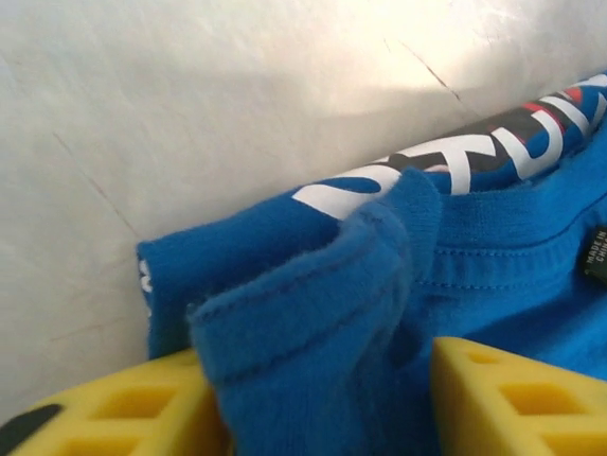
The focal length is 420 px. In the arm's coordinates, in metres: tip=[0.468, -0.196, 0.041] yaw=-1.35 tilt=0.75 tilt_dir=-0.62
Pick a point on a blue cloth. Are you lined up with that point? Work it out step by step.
Blue cloth: at (314, 349)
Going straight down, the gripper lands at: (336, 360)
Offset right in the image ≈ -0.021 m
Offset up in the image ≈ 0.012 m
Image right, in the arm's axes = (cos(yaw), sin(yaw)) = (cos(-1.35), sin(-1.35)) = (0.219, -0.976)
Image up, in the arm's axes = (-sin(yaw), cos(yaw)) = (0.976, 0.219)
Move = offset right × image right + offset up × image up = -0.021 × (0.219, -0.976) + 0.012 × (0.976, 0.219) = (0.007, 0.023) m
New position = tip + move = (0.468, -0.196) + (0.007, 0.023) = (0.475, -0.173) m
Distance to move = √(0.007² + 0.023²) = 0.024 m
Lined up (within 0.02 m)? 0.024 ≥ 0.02, so no
